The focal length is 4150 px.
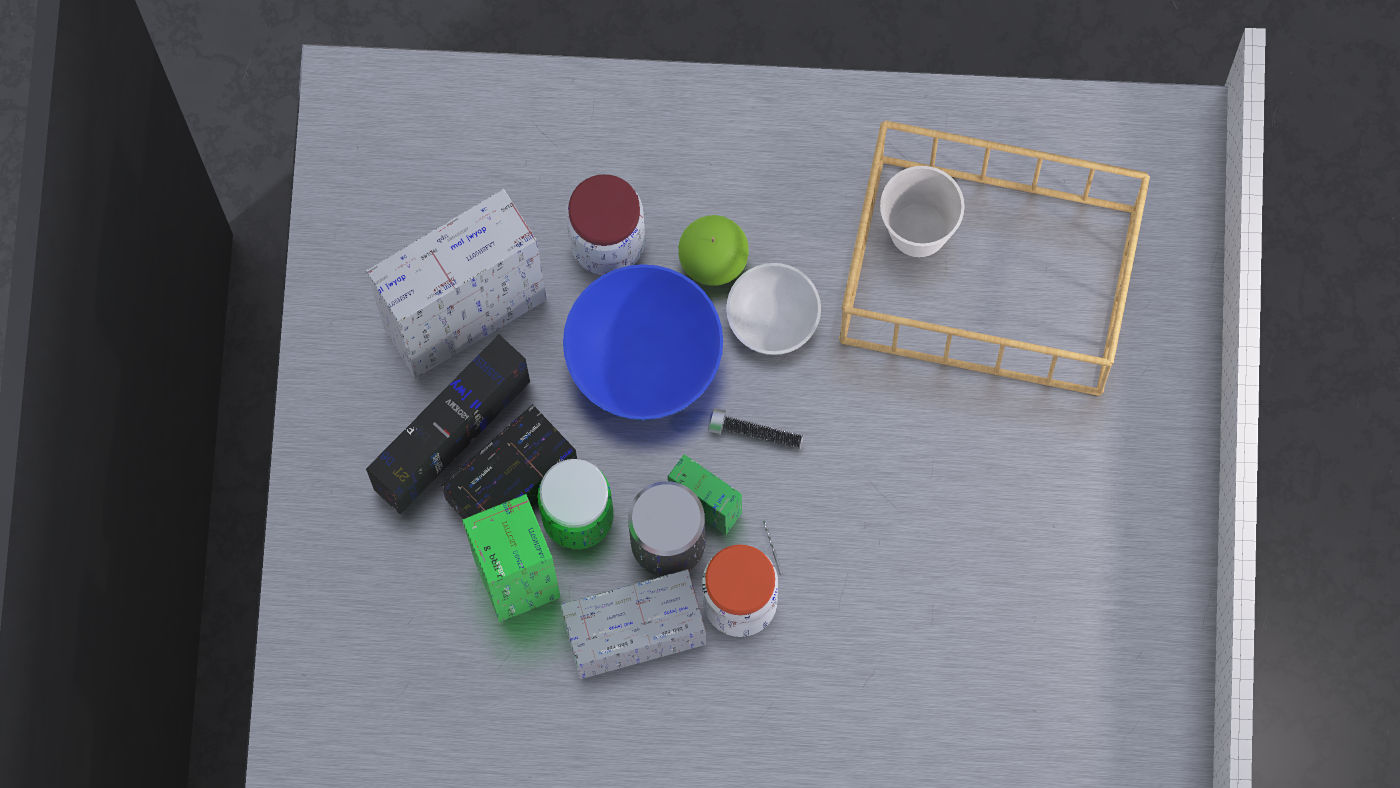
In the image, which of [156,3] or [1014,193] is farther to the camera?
[156,3]

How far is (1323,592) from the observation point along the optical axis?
484.6 cm

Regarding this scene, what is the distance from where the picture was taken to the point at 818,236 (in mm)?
4182

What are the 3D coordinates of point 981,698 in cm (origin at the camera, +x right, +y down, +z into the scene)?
(27.6, 29.8, 406.3)

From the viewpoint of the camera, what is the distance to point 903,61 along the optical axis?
5013 mm

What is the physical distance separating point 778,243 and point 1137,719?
0.60 metres

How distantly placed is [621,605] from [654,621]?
0.117 ft

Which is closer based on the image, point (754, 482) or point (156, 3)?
point (754, 482)

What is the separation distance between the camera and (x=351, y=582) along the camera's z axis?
409.8 centimetres

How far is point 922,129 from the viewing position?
13.385 ft

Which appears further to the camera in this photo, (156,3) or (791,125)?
(156,3)

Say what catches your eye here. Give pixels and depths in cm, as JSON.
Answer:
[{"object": "can", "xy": [667, 528], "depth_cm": 399.6}]

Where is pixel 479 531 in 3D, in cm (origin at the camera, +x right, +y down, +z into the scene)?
(-20.8, 13.0, 391.5)

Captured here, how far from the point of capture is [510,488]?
405.1 cm

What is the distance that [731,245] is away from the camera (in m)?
4.12

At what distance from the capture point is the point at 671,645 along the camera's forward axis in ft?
13.23

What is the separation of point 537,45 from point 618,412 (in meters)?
1.03

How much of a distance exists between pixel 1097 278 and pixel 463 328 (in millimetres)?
640
